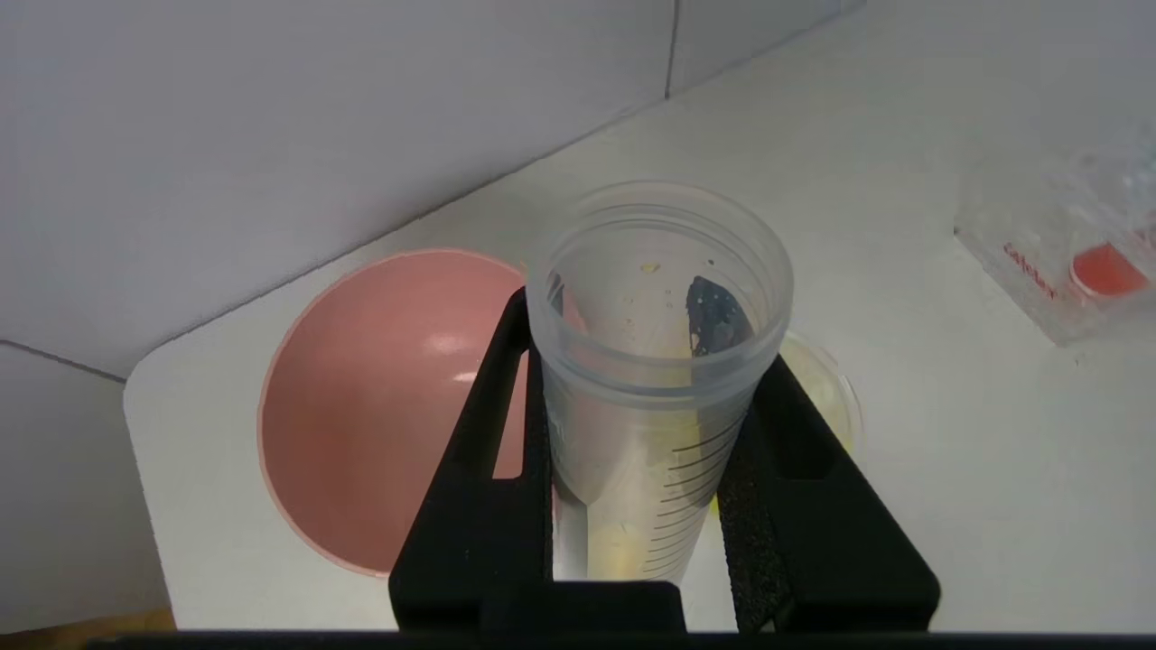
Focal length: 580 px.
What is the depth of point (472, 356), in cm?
32.4
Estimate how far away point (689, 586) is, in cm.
29.6
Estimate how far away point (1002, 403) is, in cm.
31.6
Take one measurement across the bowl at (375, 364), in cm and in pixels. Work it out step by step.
True size ≈ 14.0 cm
Edges: (299, 534), (430, 250)
Size in the image = √((430 − 299)² + (534 − 250)²) = 313 px
